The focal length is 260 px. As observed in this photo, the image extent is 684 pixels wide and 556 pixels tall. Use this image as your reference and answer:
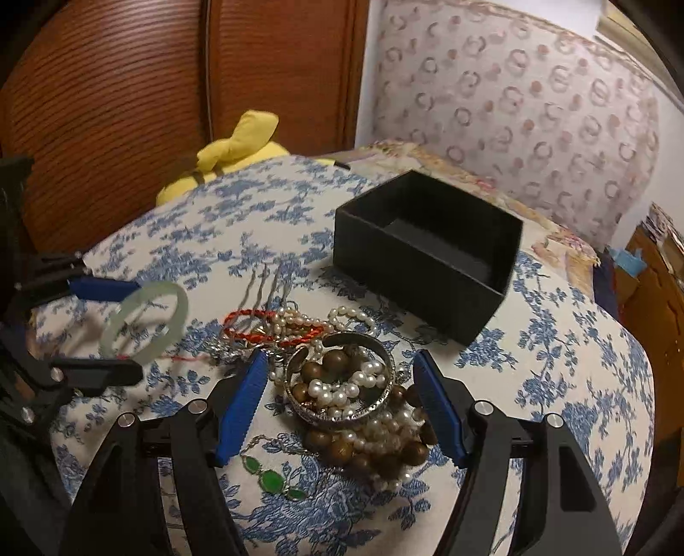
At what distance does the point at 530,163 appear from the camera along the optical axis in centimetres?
136.7

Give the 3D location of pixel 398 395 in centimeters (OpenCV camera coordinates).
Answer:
(3.1, 5.8, 13.2)

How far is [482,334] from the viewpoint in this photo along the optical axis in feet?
0.599

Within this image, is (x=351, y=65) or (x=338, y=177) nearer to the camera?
(x=338, y=177)

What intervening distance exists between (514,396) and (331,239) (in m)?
0.209

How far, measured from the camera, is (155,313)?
0.580 feet

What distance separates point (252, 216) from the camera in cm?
27.4

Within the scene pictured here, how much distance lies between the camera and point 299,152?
106.7cm

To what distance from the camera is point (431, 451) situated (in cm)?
12.5

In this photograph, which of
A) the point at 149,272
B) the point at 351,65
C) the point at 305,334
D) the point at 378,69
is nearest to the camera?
the point at 305,334

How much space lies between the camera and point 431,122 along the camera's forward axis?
1.666 meters

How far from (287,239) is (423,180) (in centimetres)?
15.1

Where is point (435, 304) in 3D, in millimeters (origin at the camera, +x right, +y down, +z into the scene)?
(64, 10, 170)

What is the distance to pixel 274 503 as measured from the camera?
10.1 centimetres

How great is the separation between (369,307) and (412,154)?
126.9cm

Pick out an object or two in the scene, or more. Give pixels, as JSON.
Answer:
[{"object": "silver bracelet", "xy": [340, 385]}]

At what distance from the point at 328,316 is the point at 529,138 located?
202.1 cm

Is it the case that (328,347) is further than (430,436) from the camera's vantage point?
Yes
